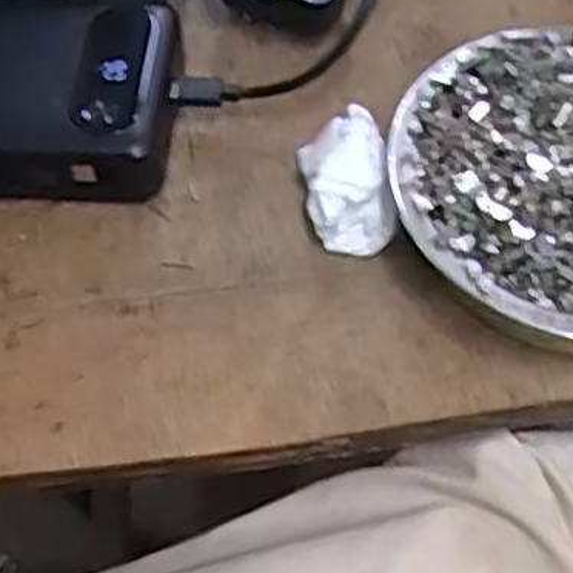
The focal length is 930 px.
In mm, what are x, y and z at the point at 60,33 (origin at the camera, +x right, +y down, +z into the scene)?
(-71, -80, 307)

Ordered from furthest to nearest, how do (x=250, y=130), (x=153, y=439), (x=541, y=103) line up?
(x=250, y=130), (x=541, y=103), (x=153, y=439)

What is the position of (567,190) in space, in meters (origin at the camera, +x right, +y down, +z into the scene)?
(0.082, -0.028, 0.268)

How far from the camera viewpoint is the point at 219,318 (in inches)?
11.06

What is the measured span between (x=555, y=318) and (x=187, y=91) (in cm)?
14.3

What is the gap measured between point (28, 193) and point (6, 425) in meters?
0.080

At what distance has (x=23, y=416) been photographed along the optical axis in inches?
10.41

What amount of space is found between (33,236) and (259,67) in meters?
0.102

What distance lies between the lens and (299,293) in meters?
0.284

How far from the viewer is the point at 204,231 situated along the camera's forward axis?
0.979ft

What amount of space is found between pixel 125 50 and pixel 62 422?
4.62 inches

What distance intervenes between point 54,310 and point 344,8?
14.4 cm

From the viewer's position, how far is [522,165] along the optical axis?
27.3 centimetres

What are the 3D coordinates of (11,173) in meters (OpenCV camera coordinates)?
(-0.085, -0.035, 0.299)

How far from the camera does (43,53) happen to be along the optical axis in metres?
0.302

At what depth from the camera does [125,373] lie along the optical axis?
0.889 ft

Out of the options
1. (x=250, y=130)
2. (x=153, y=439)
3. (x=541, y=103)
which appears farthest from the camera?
(x=250, y=130)

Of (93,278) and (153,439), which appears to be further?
(93,278)

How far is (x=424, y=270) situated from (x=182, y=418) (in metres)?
0.086

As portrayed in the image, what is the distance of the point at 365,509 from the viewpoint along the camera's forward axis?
0.290m

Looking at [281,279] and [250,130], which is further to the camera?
[250,130]

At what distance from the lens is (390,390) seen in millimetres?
266

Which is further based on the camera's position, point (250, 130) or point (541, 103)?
point (250, 130)
